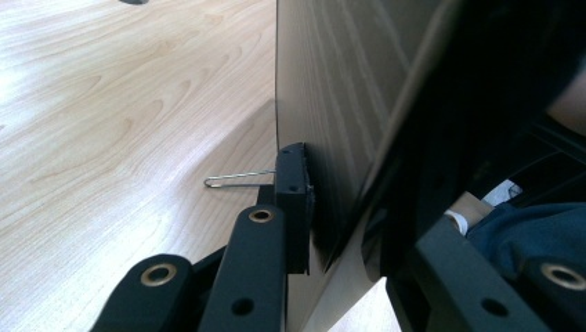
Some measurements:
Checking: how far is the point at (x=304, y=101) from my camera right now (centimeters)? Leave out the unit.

12.7

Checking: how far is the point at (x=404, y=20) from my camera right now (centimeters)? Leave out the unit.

4.2

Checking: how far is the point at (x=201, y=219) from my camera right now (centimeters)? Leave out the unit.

26.6

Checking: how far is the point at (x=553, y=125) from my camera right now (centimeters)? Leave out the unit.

40.4

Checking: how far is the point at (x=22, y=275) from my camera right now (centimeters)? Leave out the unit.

19.8

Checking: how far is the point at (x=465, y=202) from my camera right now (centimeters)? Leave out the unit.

42.5

